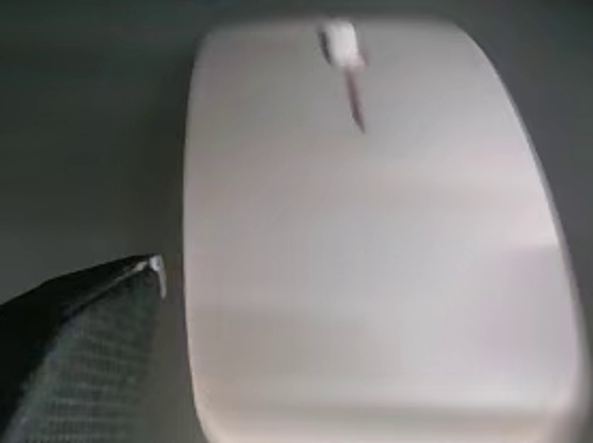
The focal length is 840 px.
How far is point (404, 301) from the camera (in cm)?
11.1
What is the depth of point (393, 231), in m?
0.12
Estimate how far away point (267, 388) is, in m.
0.10
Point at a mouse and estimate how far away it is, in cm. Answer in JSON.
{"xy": [387, 314], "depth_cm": 10.9}
